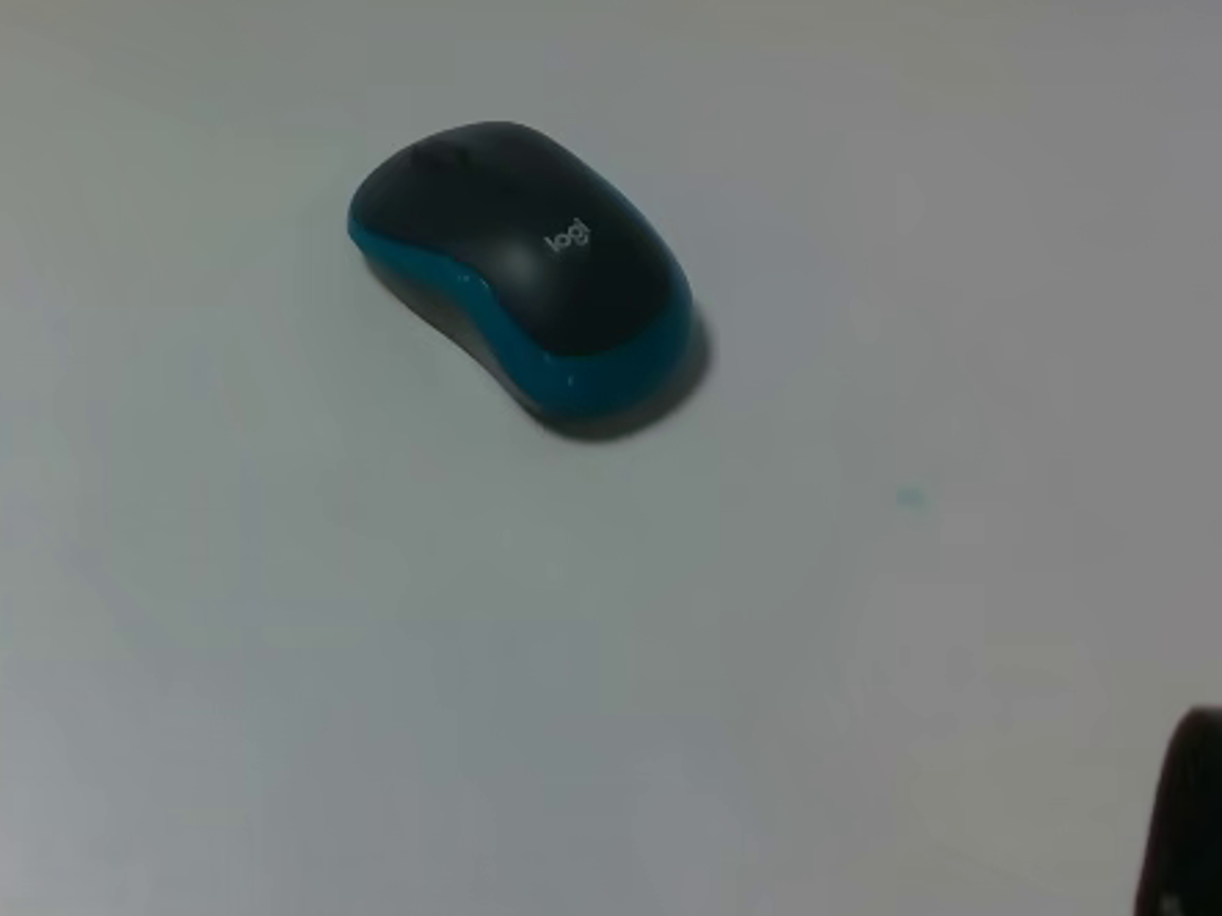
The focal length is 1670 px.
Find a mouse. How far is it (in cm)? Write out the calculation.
Position in the image: (533, 271)
Opposite edges: (401, 150), (668, 385)
Span in the image = sqrt((668 - 401)^2 + (385 - 150)^2) = 356 px
True span ≈ 8.9 cm
Depth = focal length * true span / span in the image = 1670 * 8.9 / 356 = 41.8 cm
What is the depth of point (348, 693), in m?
0.371
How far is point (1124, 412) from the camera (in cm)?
41.0
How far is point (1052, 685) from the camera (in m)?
0.372
